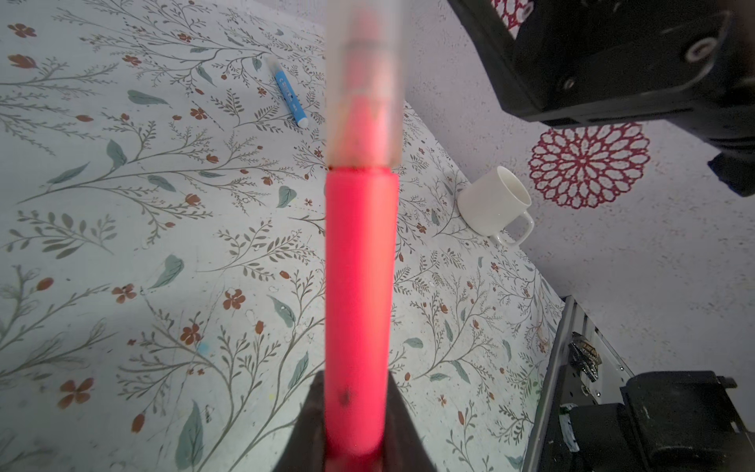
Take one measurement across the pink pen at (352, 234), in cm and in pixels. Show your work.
True span ≈ 1.5 cm
Endpoints: (325, 234), (395, 235)
Span in the image = √((395 − 325)² + (235 − 234)²) = 70 px
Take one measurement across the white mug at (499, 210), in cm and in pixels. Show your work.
True span ≈ 11.0 cm
Endpoints: (474, 230), (526, 191)
Span in the image = √((526 − 474)² + (230 − 191)²) = 65 px
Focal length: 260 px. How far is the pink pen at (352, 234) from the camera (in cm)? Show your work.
Depth = focal length × true span ÷ span in the image = 260 × 1.5 ÷ 70 = 5.6 cm
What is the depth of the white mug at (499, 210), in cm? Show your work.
Depth = focal length × true span ÷ span in the image = 260 × 11.0 ÷ 65 = 44.0 cm
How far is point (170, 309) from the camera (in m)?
0.188
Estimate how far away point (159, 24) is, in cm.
32.8
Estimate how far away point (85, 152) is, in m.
0.210
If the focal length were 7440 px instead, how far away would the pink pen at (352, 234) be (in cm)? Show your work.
Depth = focal length × true span ÷ span in the image = 7440 × 1.5 ÷ 70 = 159.4 cm
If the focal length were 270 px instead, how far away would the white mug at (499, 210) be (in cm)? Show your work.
Depth = focal length × true span ÷ span in the image = 270 × 11.0 ÷ 65 = 45.7 cm
